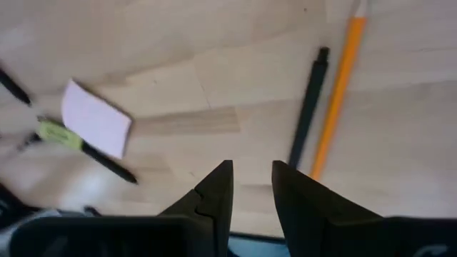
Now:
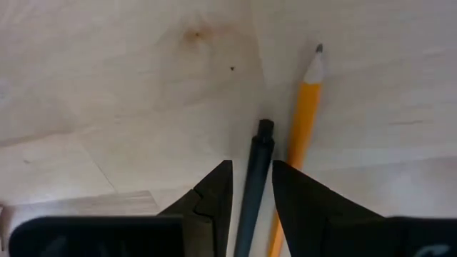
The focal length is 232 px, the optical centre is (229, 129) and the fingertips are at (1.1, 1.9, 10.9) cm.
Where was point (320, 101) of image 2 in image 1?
[366, 31]
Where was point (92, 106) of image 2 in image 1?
[205, 38]
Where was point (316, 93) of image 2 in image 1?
[363, 25]
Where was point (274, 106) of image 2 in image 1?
[331, 37]
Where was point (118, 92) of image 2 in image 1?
[224, 28]
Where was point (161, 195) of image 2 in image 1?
[242, 112]
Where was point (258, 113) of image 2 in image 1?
[319, 43]
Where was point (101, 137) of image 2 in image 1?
[208, 62]
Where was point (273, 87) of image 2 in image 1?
[331, 22]
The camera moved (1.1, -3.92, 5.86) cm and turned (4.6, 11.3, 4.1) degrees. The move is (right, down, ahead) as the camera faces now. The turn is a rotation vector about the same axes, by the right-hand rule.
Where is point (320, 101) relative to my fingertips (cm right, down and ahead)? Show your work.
In image 1: (366, 31)
Lens distortion: small
Corrected for the turn = (366, 31) rotated by (-4.6, -11.3, -4.1) degrees = (301, 53)
Shift in y = 53 - 101 = -48 px
Pixels from centre = 53 - 129 = -76 px
Depth = (focal length × move down - pixels from centre × move ahead) / shift = (232 × (-3.92) - (-76) × 5.86) / (-48) = (-909.44 - (-445.36)) / (-48) = -464.08 / (-48) = 9.7 cm
Right of the camera = (x - centre x) × depth / focal length = (320 - 229) × 9.7 / 232 = 3.8 cm
Down from the camera = (y - centre y) × depth / focal length = (101 - 129) × 9.7 / 232 = -1.2 cm
Offset = (right, down, depth) - fingertips = (3.8, -1.2, 9.7) - (1.1, 1.9, 10.9) = (2.7, -3.1, -1.2) cm
Between the fingers? no
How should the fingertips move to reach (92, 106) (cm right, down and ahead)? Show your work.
In image 1: (205, 38)
Lens distortion: small
Corrected for the turn = (205, 38) rotated by (-4.6, -11.3, -4.1) degrees = (153, 59)
Shift in x = 153 - 92 = 61 px
Pixels from centre = 153 - 229 = -76 px
Depth = (focal length × move right - pixels from centre × move ahead) / shift = (232 × 1.1 - (-76) × 5.86) / 61 = (255.2 - (-445.36)) / 61 = 700.56 / 61 = 11.5 cm
Right of the camera = (x - centre x) × depth / focal length = (92 - 229) × 11.5 / 232 = -6.8 cm
Down from the camera = (y - centre y) × depth / focal length = (106 - 129) × 11.5 / 232 = -1.1 cm
Offset = (right, down, depth) - fingertips = (-6.8, -1.1, 11.5) - (1.1, 1.9, 10.9) = (-7.9, -3.0, 0.6) cm
Between the fingers? no
